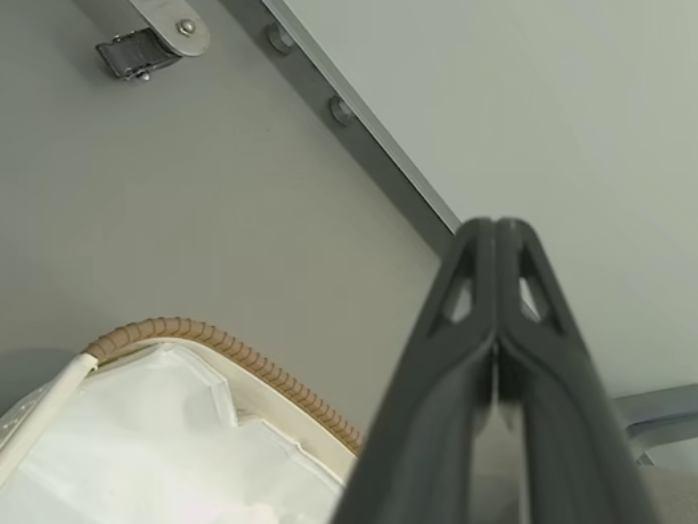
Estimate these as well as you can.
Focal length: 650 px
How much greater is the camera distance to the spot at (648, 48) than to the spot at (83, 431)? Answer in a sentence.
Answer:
I'd say 91 mm.
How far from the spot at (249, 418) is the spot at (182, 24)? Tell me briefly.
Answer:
About 321 mm.
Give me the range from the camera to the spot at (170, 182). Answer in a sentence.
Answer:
It's 602 mm away.
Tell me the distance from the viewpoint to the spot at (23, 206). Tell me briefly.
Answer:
About 513 mm.
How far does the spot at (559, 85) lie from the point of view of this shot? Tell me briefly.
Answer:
Maybe 585 mm.
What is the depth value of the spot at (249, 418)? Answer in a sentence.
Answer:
It's about 468 mm away.
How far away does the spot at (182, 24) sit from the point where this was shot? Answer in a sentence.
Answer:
It's about 555 mm away.
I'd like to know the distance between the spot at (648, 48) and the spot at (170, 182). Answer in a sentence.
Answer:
My estimate is 436 mm.
